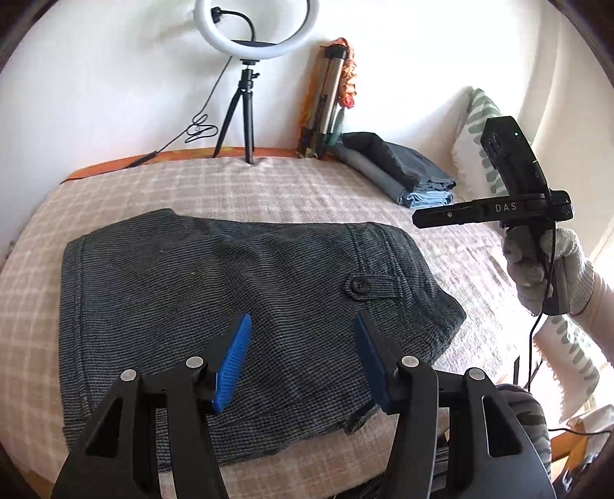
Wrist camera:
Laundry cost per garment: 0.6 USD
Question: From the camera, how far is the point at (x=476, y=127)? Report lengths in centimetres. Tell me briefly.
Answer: Roughly 53.7 centimeters from the viewpoint.

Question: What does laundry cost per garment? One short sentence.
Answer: Laundry costs 0.6 USD per garment.

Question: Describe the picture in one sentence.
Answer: A dark knitted garment lies on a checked bed between two black grippers, with a gloved hand holding another device on the right and a ring light on a tripod behind.

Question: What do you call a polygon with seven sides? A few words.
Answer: A heptagon

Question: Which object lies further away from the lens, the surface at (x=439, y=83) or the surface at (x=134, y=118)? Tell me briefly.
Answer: The surface at (x=439, y=83) is farther.

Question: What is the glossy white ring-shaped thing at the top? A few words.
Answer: A ring light

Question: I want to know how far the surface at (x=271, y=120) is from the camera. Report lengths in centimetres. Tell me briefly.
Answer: Approximately 50.4 centimeters.

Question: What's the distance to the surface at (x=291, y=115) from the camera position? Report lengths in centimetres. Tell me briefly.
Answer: I'd estimate 50.7 centimeters.

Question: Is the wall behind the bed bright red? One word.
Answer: No

